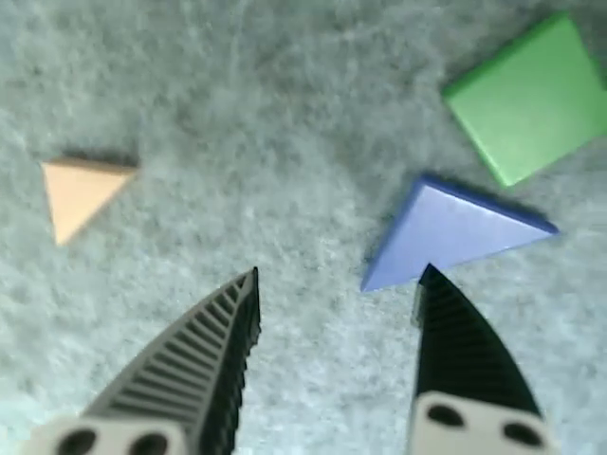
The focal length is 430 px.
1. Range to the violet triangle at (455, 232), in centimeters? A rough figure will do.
16 cm from the camera.
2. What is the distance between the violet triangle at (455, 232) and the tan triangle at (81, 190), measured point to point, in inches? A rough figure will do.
Looks like 6 in.
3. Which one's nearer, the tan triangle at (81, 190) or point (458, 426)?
Going with point (458, 426).
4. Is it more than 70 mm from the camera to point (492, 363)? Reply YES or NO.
YES
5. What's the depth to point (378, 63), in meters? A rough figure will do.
Close to 0.14 m.
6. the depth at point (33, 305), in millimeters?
Its depth is about 204 mm.
